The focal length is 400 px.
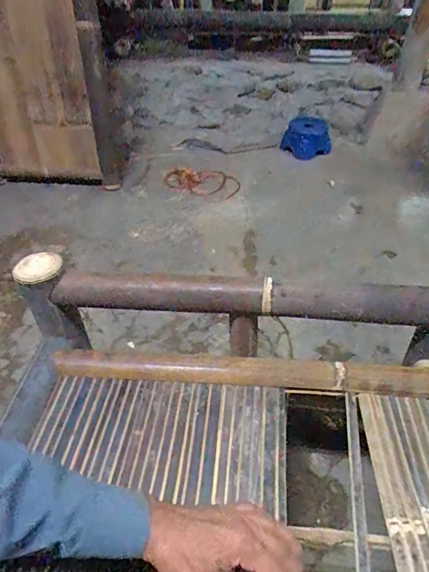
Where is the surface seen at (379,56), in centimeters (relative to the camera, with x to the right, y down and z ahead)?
(71.7, -99.8, 175.8)

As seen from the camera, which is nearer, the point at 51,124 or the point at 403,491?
the point at 403,491

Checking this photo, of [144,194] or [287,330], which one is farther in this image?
[144,194]

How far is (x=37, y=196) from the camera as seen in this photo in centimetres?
165.0

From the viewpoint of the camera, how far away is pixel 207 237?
1.431m

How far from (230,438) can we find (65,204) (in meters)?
1.366

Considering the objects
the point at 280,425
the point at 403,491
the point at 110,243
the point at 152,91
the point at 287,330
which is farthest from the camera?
the point at 152,91

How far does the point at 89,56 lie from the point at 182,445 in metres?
1.268

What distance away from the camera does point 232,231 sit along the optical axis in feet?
4.685

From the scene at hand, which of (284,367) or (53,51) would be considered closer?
(284,367)

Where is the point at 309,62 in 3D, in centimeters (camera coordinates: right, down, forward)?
(42.6, -100.2, 181.5)

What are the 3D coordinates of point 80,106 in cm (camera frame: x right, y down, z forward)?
(-48.6, -64.9, 146.2)

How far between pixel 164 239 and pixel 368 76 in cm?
117.8

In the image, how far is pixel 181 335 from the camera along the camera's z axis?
3.692 feet

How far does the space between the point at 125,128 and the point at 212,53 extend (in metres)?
0.513

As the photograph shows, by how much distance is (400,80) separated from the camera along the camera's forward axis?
174.7 centimetres

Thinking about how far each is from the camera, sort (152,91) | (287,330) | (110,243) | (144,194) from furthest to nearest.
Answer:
(152,91) > (144,194) > (110,243) > (287,330)

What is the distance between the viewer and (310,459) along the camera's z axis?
2.847 ft

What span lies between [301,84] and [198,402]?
1.686 metres

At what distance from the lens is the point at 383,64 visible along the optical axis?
1.759m

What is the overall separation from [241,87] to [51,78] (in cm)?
86.7

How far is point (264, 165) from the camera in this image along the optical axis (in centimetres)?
174.2

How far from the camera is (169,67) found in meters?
1.837
